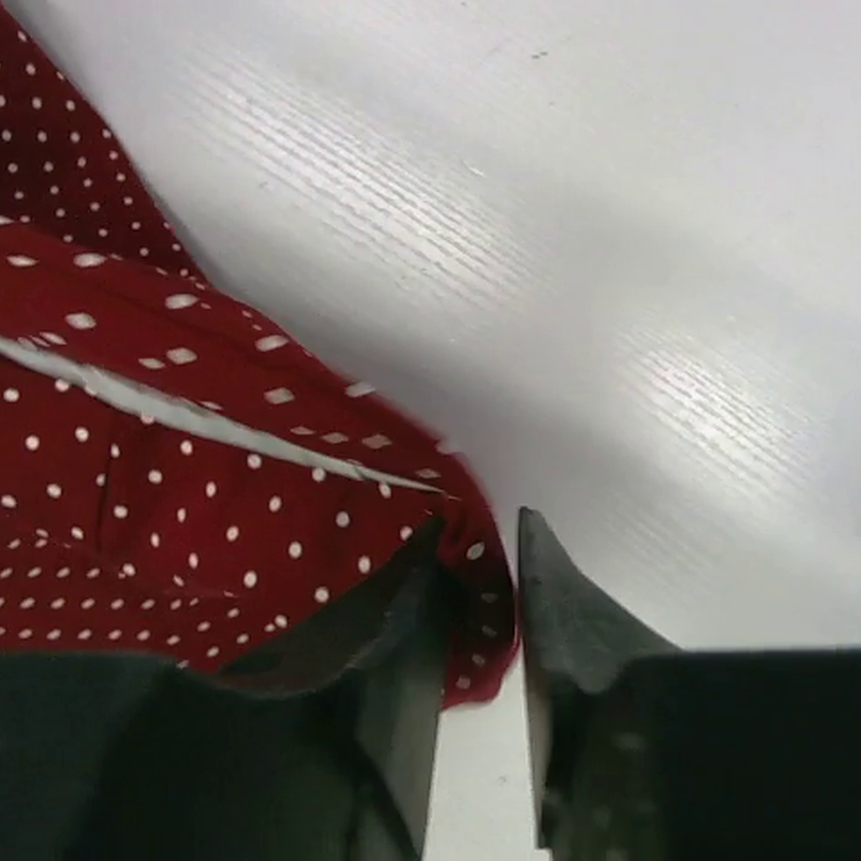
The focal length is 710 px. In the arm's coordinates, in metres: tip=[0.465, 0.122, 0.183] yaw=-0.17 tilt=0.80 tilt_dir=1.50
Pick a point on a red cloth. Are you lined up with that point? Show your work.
Red cloth: at (97, 528)
Where the gripper would land if lowered straight down: (533, 452)
Gap right in the picture ≈ -0.171 m
Gap up in the picture ≈ -0.026 m
Picture right, in the arm's axes = (cos(yaw), sin(yaw)) = (cos(-0.17), sin(-0.17)) = (0.986, -0.169)
Picture up, in the arm's axes = (-sin(yaw), cos(yaw)) = (0.169, 0.986)
Move = gap right × picture right + gap up × picture up = -0.171 × (0.986, -0.169) + (-0.026) × (0.169, 0.986) = (-0.173, 0.003) m
Target = tip + move = (0.465, 0.122) + (-0.173, 0.003) = (0.292, 0.125) m
Length of the move = √((-0.173)² + 0.003²) = 0.173 m
Lined up (within 0.02 m)? 0.173 ≥ 0.02, so no
